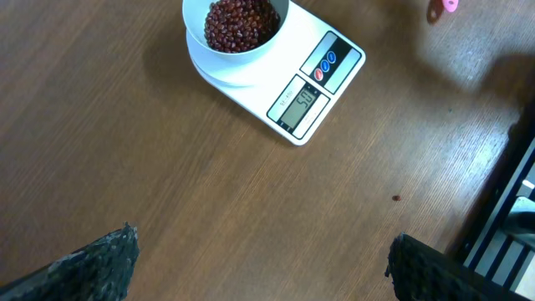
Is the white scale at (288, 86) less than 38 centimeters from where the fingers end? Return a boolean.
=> True
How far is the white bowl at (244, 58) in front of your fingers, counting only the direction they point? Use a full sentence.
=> The white bowl lies ahead of the gripper tips, along the gripper axis, by 25.2 centimeters.
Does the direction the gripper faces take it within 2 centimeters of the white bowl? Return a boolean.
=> False
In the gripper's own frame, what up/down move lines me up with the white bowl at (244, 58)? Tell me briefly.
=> You'd move 3.1 centimeters up.
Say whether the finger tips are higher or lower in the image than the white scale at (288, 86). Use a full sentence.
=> In the image, the finger tips appear lower than the white scale at (288, 86).
